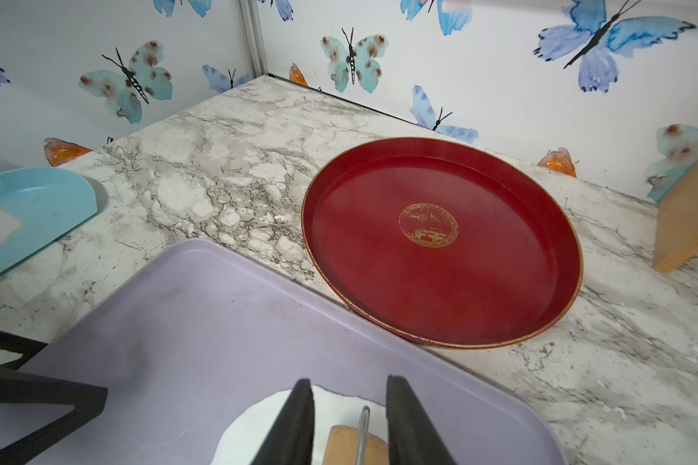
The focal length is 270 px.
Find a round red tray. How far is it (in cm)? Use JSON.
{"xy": [443, 244], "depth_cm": 31.3}
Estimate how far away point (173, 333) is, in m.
0.244
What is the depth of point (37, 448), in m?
0.138
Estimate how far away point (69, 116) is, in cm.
44.5
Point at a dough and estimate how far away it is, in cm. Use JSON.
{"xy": [338, 409], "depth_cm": 20.8}
